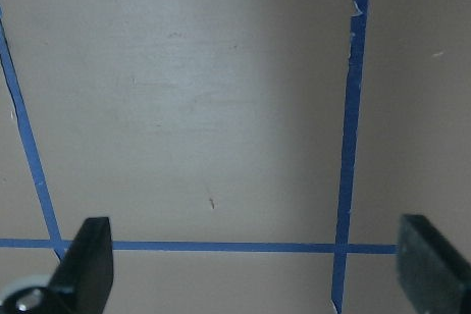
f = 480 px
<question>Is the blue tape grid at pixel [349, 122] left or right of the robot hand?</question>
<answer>right</answer>
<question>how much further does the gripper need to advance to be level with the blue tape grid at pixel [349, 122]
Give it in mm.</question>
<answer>176 millimeters</answer>
